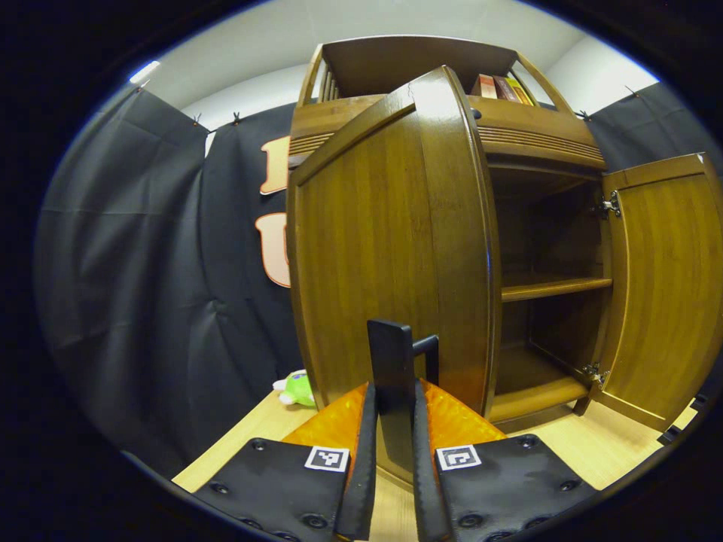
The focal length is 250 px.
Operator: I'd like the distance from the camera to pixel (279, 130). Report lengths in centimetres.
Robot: 91.4 cm.
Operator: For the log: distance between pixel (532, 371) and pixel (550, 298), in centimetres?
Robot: 23.5 cm.
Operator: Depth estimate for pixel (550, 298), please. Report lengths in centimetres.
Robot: 50.8 cm.
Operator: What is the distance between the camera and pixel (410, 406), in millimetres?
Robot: 97 mm.
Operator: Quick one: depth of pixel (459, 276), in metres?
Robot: 0.123 m.
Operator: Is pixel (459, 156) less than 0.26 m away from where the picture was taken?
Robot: Yes.
